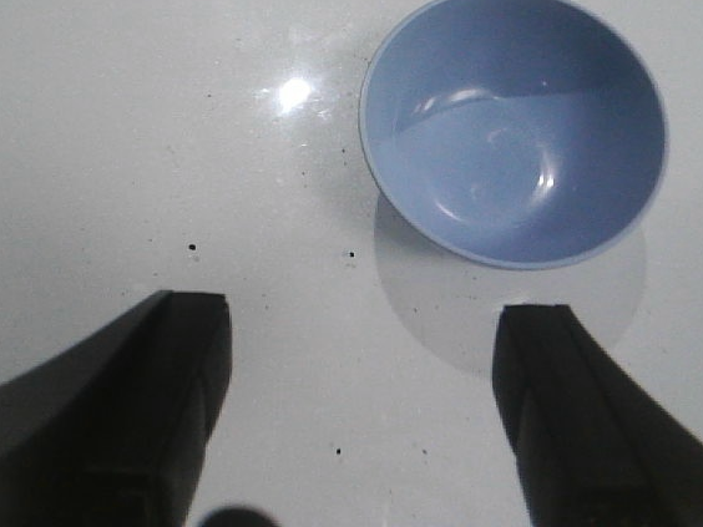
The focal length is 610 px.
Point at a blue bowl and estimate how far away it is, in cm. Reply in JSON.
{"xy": [514, 125], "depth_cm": 32.9}
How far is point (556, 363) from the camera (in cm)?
9.4
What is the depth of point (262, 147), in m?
0.32
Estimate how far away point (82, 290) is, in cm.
29.6
